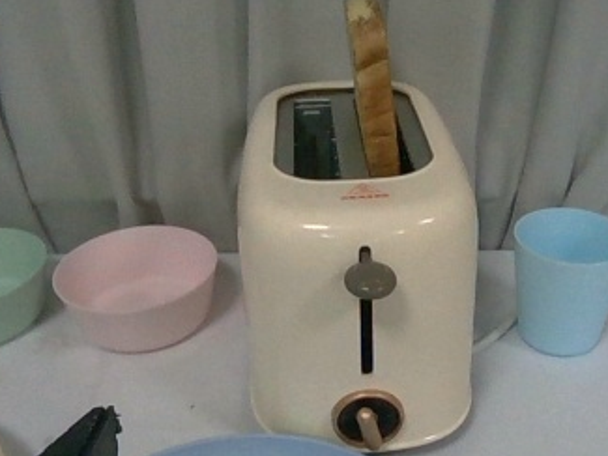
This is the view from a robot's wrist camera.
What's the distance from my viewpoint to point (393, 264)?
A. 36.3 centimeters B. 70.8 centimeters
A
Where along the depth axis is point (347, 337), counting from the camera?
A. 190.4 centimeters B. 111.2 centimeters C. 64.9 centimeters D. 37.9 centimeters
D
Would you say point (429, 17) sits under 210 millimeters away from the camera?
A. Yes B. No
B
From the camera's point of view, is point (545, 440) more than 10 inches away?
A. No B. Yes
B
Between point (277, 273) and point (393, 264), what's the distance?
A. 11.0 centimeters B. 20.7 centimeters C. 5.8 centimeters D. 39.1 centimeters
C
